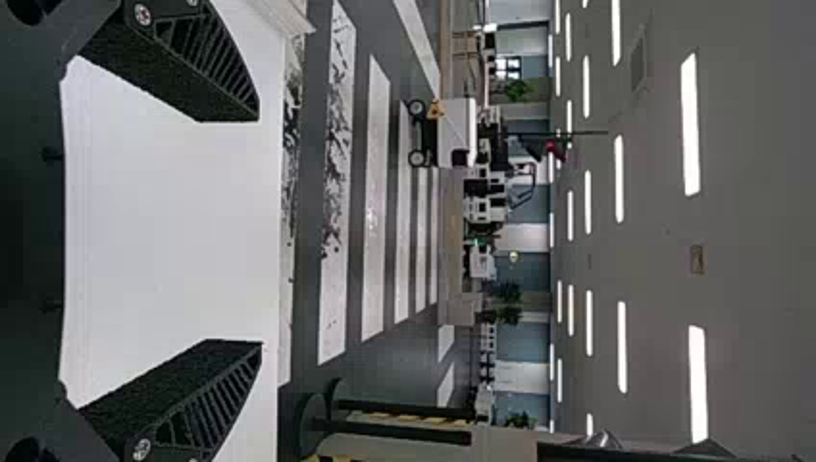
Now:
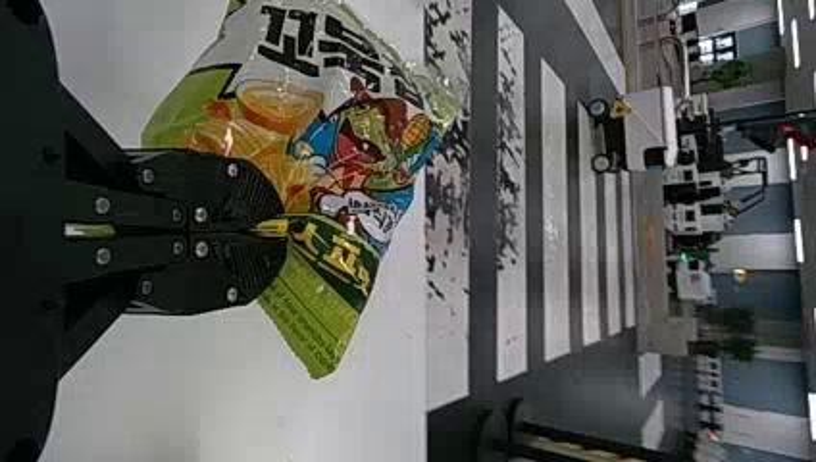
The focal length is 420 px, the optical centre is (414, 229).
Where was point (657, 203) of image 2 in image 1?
[458, 195]
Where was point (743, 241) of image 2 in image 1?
[517, 229]
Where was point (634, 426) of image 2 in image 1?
[431, 388]
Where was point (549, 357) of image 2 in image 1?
[365, 336]
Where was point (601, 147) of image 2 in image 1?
[417, 143]
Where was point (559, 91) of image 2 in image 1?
[384, 88]
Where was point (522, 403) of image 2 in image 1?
[340, 382]
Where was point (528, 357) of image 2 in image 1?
[346, 338]
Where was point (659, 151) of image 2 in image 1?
[463, 153]
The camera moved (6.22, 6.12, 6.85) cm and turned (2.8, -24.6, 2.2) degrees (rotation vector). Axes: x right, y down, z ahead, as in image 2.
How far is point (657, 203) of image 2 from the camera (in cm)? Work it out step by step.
Match in image 1: (458, 195)
Lens distortion: small
Without the rotation = (458, 195) rotated by (-2.8, 24.6, -2.2) degrees = (660, 207)
Disparity in y = 207 − 203 = 4 px, too small to triangulate
Depth ≈ 706.3 cm
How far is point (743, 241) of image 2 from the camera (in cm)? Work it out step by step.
Match in image 1: (517, 229)
Lens distortion: small
Without the rotation = (517, 229) rotated by (-2.8, 24.6, -2.2) degrees = (747, 243)
Disparity in x = 747 − 743 = 4 px, too small to triangulate
Depth ≈ 1111.8 cm
